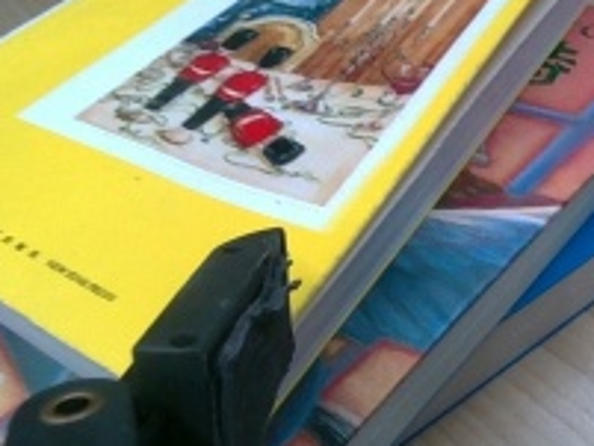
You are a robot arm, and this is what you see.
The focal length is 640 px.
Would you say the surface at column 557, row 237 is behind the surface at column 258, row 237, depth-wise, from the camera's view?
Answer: Yes
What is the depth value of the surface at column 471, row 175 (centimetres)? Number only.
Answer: 15.0
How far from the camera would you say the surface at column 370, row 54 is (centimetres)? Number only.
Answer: 16.3
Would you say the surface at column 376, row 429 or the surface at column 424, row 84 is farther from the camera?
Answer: surface at column 424, row 84
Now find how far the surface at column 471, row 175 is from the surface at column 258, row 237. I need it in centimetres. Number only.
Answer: 7.5
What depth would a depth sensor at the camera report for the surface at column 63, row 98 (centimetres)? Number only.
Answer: 18.0
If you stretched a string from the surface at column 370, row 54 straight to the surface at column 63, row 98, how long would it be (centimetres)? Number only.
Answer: 8.1
